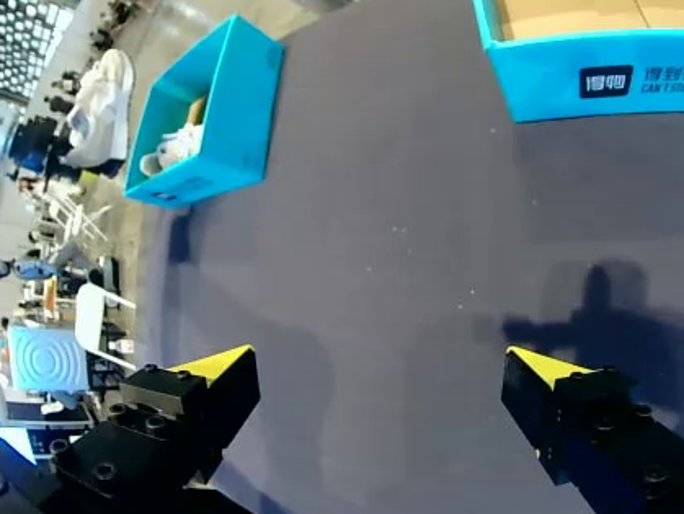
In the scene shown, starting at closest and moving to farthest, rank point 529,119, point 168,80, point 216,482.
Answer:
point 529,119, point 216,482, point 168,80

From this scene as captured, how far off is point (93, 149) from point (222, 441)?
610mm

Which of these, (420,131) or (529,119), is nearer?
(529,119)

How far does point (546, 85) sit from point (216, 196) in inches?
23.96

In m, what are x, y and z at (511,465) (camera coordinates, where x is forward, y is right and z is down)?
(0.300, 0.180, 0.242)

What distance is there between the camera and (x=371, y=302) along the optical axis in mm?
428

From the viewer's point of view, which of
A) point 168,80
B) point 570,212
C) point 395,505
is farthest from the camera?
point 168,80

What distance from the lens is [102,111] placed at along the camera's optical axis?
475 mm

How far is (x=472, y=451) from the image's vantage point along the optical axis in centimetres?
33.0

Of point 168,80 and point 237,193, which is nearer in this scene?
point 237,193

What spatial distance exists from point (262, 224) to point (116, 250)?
3.578 meters

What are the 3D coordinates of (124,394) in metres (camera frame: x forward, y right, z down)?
(0.075, -0.060, 0.038)

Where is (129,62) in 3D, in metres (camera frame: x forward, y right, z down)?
(0.521, -0.450, -0.377)

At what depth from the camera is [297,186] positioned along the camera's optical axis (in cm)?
52.5

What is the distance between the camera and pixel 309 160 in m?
0.519

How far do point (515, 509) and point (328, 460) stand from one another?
0.266 meters

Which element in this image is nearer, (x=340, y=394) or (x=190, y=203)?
(x=340, y=394)

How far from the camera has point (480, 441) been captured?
0.326 metres

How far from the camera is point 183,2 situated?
3.611 metres

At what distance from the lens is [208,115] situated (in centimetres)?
47.2

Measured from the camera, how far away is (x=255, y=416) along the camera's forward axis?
536mm

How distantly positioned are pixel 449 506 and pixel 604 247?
0.357 metres

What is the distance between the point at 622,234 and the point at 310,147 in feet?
1.472
